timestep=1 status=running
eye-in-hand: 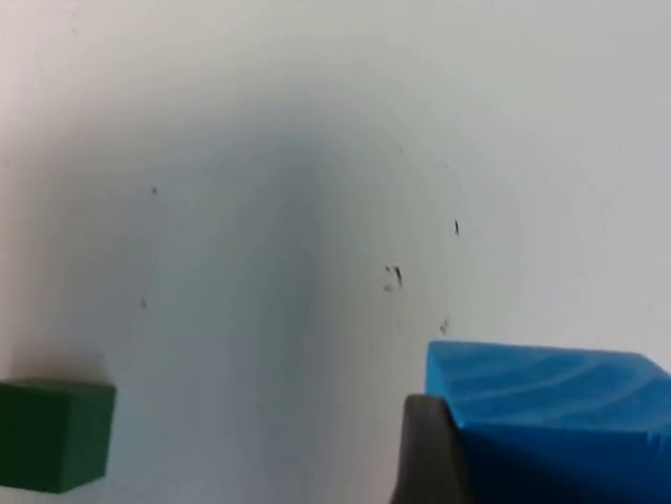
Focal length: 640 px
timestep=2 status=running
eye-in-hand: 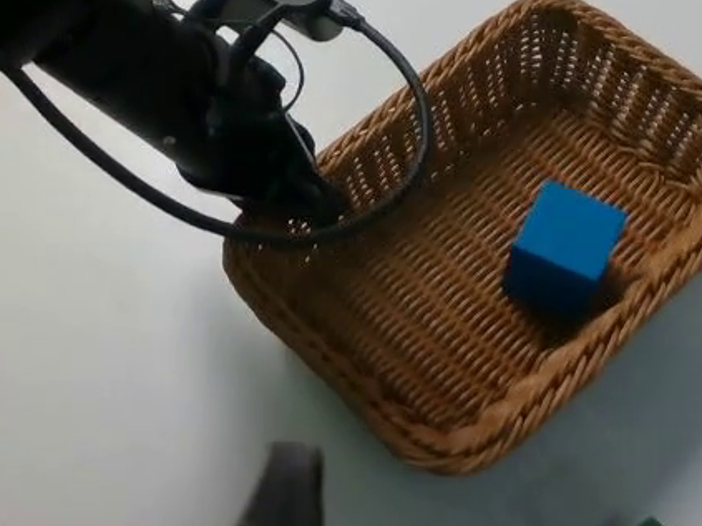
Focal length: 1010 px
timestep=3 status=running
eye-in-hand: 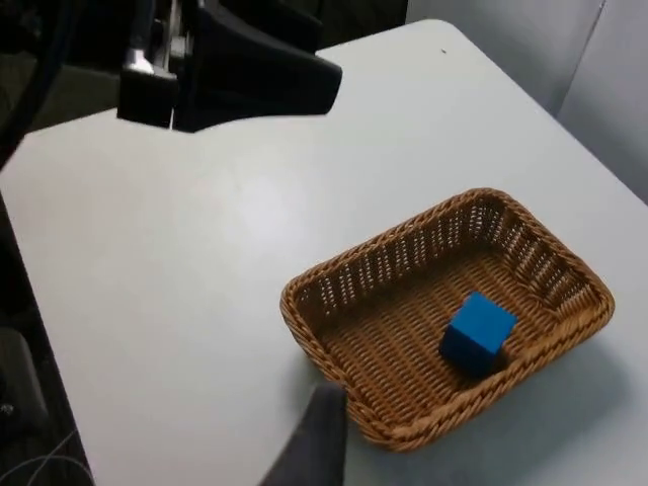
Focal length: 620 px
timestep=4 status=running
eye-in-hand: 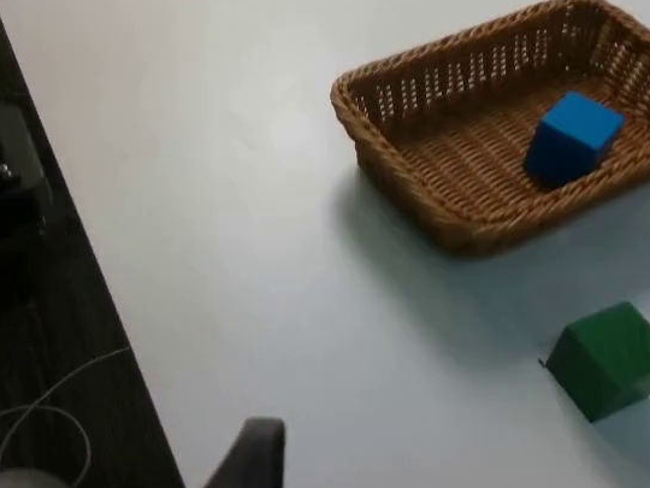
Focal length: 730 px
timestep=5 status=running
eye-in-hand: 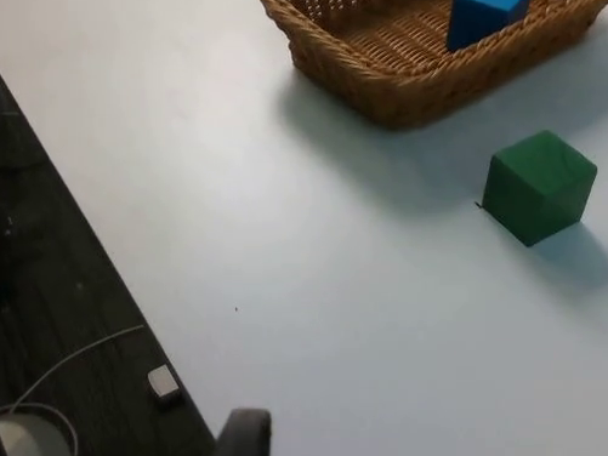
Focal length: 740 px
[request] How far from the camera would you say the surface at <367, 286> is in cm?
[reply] 49.8 cm.
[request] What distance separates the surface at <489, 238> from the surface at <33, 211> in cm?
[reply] 140.5 cm.
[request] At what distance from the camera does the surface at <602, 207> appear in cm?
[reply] 54.6 cm.
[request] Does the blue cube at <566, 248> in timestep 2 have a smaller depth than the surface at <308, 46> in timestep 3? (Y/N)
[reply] N.
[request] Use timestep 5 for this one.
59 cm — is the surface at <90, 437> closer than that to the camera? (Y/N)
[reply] N.
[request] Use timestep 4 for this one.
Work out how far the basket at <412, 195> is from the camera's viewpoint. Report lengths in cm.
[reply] 51.6 cm.
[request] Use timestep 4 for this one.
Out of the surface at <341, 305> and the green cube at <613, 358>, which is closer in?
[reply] The green cube at <613, 358>.
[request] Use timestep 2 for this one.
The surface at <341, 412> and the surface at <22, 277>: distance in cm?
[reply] 22.3 cm.
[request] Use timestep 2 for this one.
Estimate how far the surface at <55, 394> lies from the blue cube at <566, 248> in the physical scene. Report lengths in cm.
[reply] 30.7 cm.
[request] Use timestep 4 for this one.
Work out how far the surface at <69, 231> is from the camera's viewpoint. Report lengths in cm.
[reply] 161.5 cm.
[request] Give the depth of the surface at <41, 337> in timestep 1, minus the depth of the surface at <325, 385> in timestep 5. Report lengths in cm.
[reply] -7.8 cm.
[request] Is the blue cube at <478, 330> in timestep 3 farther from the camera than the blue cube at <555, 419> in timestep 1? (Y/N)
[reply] Y.
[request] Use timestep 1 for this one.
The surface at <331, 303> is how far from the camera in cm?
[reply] 35.5 cm.
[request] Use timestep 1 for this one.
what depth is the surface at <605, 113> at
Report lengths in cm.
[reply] 35.3 cm.
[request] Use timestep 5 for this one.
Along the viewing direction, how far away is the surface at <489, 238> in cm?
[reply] 52.7 cm.
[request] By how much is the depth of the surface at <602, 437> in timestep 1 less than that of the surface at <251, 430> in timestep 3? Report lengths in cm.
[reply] 47.0 cm.
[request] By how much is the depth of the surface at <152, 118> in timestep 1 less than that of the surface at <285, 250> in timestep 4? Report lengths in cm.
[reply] 18.1 cm.
